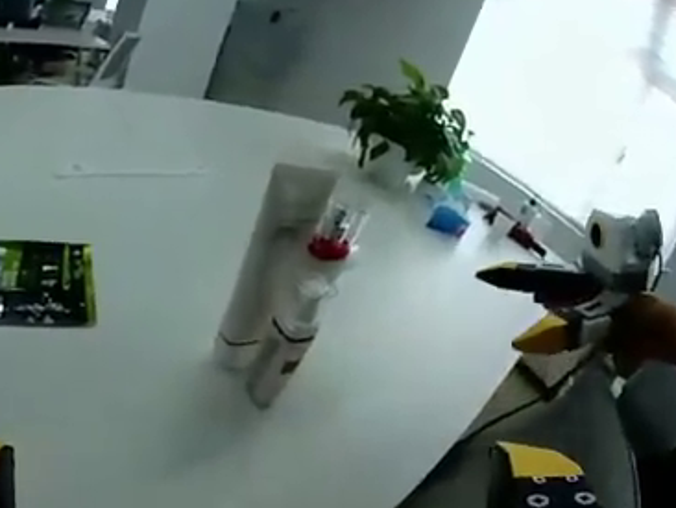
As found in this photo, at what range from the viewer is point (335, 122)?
307.3 cm

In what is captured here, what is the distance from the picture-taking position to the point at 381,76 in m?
2.78

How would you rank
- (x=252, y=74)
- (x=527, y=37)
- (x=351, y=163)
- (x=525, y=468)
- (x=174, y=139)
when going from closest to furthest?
(x=525, y=468), (x=174, y=139), (x=351, y=163), (x=527, y=37), (x=252, y=74)

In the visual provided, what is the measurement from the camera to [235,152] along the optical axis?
829 mm

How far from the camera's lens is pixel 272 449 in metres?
0.28

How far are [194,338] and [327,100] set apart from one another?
3.06 meters

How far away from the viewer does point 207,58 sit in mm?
2843

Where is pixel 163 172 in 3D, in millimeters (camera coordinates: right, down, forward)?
(-284, -139, 594)

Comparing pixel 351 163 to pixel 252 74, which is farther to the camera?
pixel 252 74

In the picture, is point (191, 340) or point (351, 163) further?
point (351, 163)

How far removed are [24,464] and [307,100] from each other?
3.35 meters

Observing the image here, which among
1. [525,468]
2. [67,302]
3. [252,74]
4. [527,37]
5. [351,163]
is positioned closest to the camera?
[525,468]

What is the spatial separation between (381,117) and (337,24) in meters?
2.39

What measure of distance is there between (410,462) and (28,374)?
0.34 m

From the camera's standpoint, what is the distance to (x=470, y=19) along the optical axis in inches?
90.81

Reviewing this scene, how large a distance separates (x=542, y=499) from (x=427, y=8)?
3.11 metres

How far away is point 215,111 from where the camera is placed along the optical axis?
3.565ft

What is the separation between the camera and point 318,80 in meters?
3.09

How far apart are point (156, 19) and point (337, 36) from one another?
145.3cm

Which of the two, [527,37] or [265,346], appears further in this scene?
[527,37]

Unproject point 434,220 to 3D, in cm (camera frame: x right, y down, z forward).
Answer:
(24.7, -8.4, 96.8)

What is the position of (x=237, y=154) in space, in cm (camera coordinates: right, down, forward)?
(-21.5, -22.2, 82.5)

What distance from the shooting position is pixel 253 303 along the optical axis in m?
0.29
